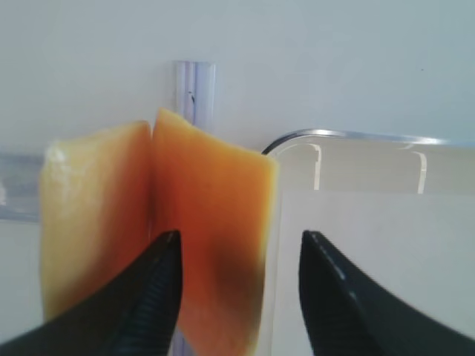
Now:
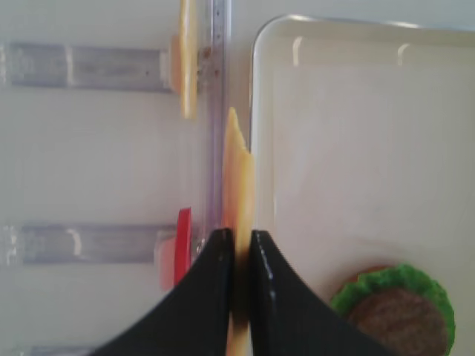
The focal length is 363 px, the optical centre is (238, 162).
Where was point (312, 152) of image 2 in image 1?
hidden
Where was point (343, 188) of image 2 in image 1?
out of view
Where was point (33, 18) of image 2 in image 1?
out of view
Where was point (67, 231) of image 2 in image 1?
out of view
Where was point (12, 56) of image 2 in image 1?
out of view
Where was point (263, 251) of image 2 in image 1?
on the gripper
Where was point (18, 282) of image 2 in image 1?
out of view
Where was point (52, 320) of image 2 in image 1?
out of view
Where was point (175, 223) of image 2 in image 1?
out of view
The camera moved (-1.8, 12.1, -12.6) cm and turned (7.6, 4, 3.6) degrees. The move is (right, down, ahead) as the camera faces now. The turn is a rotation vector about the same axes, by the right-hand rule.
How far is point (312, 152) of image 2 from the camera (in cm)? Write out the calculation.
Match in image 1: hidden, so can't triangulate
Estimated depth ≈ 32.3 cm
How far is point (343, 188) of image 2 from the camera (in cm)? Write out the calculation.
Match in image 1: out of view, so can't triangulate
Estimated depth ≈ 32.9 cm
